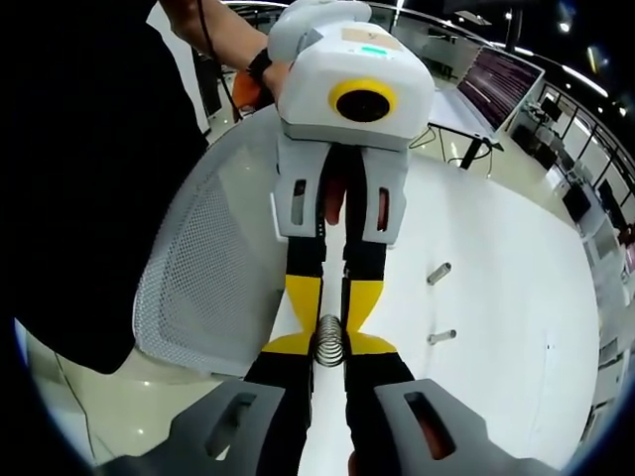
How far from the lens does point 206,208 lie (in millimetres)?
227

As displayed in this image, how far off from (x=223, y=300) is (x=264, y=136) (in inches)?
10.13

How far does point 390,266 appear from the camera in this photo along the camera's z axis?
320 millimetres

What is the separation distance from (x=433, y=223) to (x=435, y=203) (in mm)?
59

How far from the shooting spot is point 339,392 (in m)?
0.22

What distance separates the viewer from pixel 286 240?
5.01 inches

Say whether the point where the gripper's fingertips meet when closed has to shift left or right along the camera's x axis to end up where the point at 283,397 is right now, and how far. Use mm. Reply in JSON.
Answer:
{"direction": "left", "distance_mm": 18}

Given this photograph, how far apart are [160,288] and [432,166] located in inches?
23.28

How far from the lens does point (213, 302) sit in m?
0.21

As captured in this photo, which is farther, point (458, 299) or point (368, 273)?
point (458, 299)

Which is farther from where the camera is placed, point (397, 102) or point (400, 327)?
point (400, 327)

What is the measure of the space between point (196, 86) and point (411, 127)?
2284mm

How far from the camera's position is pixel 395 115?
0.256ft

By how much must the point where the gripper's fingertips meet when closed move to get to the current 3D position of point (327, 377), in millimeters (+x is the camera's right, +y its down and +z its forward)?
(-1, 113, 106)

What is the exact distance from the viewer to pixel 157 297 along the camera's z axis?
137 millimetres

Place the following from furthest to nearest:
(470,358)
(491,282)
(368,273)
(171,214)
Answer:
(491,282) > (470,358) > (171,214) > (368,273)

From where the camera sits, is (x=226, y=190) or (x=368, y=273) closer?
(x=368, y=273)

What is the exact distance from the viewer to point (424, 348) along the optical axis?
0.25 meters

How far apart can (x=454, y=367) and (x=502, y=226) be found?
36.4 centimetres

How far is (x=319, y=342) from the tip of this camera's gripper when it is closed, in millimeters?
20

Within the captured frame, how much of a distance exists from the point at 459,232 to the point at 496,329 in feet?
0.68

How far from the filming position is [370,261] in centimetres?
12.1

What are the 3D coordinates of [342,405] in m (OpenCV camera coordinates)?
(0.022, 0.210, 0.210)

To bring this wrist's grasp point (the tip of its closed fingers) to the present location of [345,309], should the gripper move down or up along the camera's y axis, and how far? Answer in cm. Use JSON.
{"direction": "up", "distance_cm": 2.1}

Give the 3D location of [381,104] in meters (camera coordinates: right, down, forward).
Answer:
(0.023, -0.057, 0.071)

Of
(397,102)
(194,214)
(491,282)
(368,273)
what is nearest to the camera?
(397,102)

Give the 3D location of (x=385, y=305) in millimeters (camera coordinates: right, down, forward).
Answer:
(86, 92, 285)
